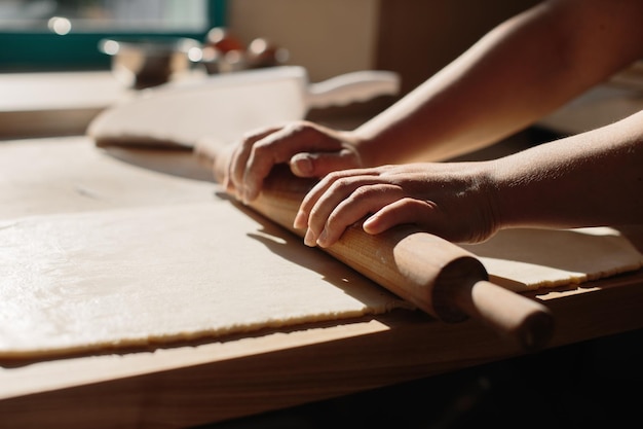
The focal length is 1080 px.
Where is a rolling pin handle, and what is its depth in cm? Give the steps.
Pixel: (507, 313)
Opposite edges: (455, 288), (552, 334)
Size in pixels = sqrt((552 - 455)^2 + (334 - 288)^2) = 107 px
True size: about 7.6 cm
Depth = focal length * true size / size in pixels = 1080 * 7.6 / 107 = 76.7 cm
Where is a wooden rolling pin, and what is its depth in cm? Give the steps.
Pixel: (415, 267)
Opposite edges: (199, 153), (551, 335)
Size in pixels = sqrt((551 - 199)^2 + (335 - 153)^2) = 396 px
True size: about 30.8 cm
Depth = focal length * true size / size in pixels = 1080 * 30.8 / 396 = 84.0 cm
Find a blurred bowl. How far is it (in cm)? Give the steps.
Pixel: (149, 59)
Opposite edges: (100, 50), (199, 54)
Size in pixels = sqrt((199 - 100)^2 + (54 - 50)^2) = 99 px
True size: about 18.1 cm
Depth = focal length * true size / size in pixels = 1080 * 18.1 / 99 = 197.5 cm
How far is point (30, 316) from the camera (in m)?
0.851
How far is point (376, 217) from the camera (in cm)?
90.5
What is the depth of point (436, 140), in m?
1.227
